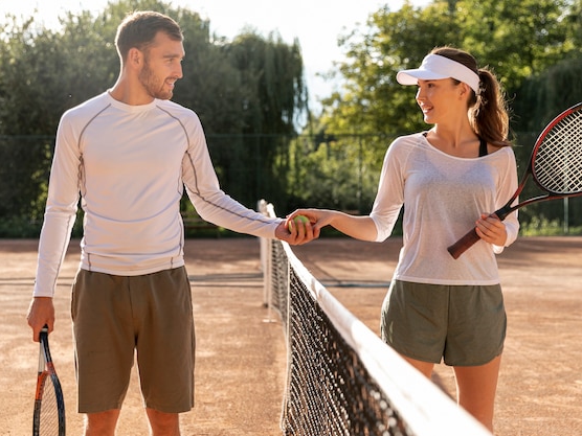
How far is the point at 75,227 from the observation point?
74.3ft

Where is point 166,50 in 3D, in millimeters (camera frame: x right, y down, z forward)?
(-380, -513, 3103)

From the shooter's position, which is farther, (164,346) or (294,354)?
(294,354)

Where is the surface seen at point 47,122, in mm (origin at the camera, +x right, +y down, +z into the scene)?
(-5833, -2283, 24291)

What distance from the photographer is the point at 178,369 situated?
3.19 m

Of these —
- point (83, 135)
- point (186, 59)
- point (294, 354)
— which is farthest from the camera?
point (186, 59)

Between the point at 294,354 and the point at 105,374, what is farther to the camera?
the point at 294,354

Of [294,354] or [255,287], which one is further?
[255,287]

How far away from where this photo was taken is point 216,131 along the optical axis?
25.0 m

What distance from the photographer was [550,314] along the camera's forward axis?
9643 mm

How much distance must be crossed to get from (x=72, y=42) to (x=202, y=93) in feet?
11.5

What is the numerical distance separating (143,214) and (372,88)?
29050mm

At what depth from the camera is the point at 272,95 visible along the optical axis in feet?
89.8

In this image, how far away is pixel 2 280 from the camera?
42.1 ft

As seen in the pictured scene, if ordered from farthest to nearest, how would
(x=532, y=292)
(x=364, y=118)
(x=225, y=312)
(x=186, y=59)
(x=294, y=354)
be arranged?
(x=364, y=118) → (x=186, y=59) → (x=532, y=292) → (x=225, y=312) → (x=294, y=354)

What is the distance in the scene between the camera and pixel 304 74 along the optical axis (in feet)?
92.9

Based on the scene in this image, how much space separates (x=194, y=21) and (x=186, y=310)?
80.8ft

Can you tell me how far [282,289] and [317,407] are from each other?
5.00m

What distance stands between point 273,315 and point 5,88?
54.4 ft

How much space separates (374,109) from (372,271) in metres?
17.8

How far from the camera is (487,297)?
11.0 ft

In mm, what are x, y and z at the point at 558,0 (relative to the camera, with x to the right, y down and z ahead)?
(8631, -7027, 32728)

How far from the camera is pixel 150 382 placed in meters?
3.19
